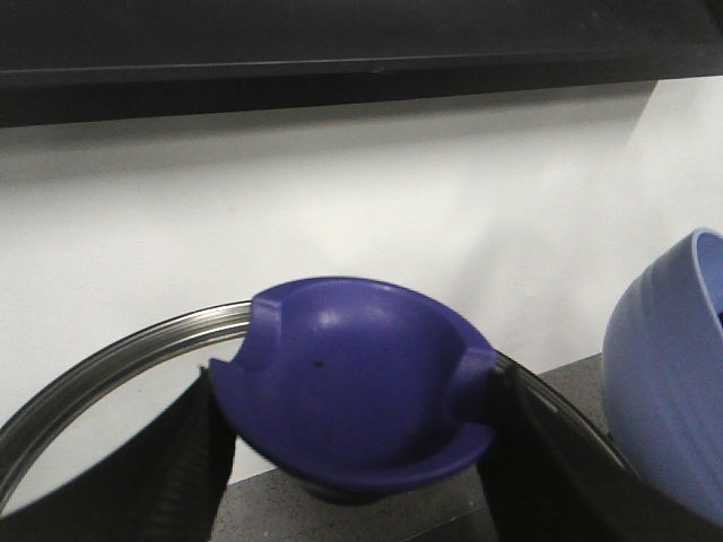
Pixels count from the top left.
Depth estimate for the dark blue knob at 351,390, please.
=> 11.6 centimetres.
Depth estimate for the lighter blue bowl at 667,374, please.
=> 23.3 centimetres.
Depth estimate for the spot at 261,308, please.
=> 12.0 centimetres.
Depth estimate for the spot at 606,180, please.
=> 49.8 centimetres.
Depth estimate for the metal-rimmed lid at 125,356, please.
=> 15.2 centimetres.
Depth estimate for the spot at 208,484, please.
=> 7.8 centimetres.
